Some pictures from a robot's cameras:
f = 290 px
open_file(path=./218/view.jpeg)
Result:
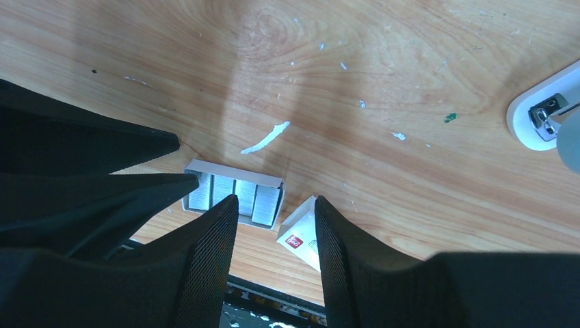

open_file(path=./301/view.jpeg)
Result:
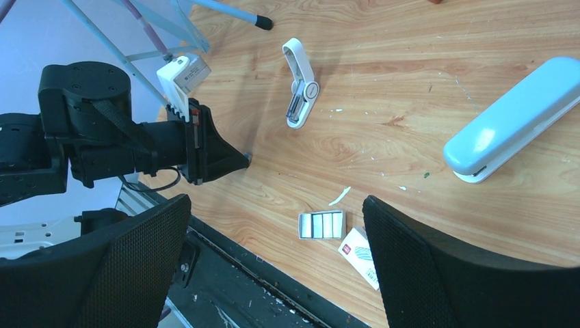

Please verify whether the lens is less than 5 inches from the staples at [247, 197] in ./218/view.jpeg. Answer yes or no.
No
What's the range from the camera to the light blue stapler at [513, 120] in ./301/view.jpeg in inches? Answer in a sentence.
The camera is 8.0 inches from the light blue stapler at [513, 120] in ./301/view.jpeg.
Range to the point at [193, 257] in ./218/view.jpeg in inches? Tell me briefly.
3.0 inches.
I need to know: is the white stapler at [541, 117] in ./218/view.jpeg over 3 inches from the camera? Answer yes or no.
Yes
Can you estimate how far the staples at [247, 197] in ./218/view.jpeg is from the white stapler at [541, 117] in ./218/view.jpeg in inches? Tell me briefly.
Close to 5.9 inches.
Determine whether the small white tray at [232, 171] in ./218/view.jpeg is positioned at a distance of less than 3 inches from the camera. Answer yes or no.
No
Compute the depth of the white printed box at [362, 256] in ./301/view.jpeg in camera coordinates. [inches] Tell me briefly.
Around 11.1 inches.
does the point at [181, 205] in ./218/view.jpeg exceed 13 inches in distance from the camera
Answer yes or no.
No
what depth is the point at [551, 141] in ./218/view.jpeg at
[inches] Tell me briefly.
About 5.3 inches.
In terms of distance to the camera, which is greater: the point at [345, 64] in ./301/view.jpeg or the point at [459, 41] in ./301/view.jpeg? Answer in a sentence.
The point at [345, 64] in ./301/view.jpeg sits farther back.
